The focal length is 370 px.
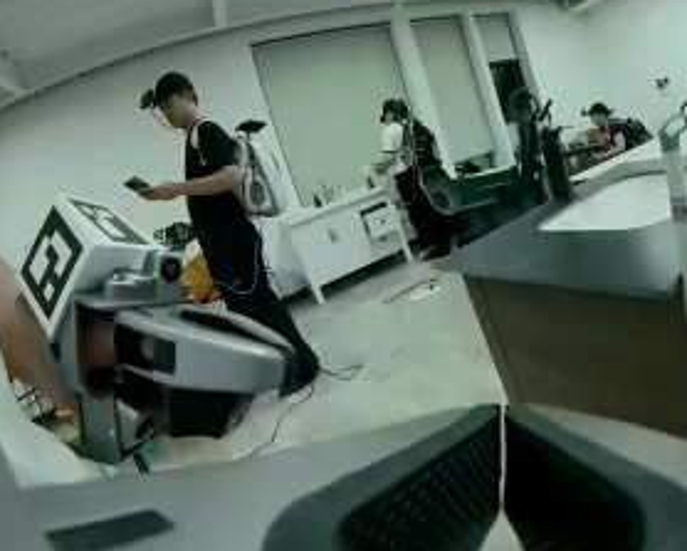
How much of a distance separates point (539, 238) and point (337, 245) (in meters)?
2.88

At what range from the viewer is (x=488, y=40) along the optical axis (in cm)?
379.9

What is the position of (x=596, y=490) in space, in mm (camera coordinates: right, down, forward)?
(45, 46, 59)

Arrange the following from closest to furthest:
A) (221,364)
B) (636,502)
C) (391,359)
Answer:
(636,502)
(221,364)
(391,359)

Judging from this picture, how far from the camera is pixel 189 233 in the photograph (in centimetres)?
294.2

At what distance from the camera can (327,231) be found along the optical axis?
11.208ft

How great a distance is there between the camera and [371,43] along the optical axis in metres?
3.64

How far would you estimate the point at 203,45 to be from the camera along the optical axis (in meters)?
3.38

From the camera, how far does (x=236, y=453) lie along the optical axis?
187.5 centimetres

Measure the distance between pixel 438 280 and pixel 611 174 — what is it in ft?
6.65

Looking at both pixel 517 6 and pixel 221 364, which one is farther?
pixel 517 6

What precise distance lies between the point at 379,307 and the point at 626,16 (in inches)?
194.86

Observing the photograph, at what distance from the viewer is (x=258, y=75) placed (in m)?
3.54

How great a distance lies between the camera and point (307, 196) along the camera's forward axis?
12.501 feet

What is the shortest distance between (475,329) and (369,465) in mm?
1995

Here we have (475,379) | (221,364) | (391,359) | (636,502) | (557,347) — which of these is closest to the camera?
(636,502)

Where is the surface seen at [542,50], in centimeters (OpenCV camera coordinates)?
(235.6, -293.6, 379.2)

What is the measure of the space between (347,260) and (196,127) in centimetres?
208.8

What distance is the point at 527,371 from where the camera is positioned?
0.68 metres

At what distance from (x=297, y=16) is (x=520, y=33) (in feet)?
8.88

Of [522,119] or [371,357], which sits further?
[371,357]

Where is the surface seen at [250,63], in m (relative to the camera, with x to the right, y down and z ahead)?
(-1.017, -1.963, 3.474)

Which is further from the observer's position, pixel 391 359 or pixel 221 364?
pixel 391 359
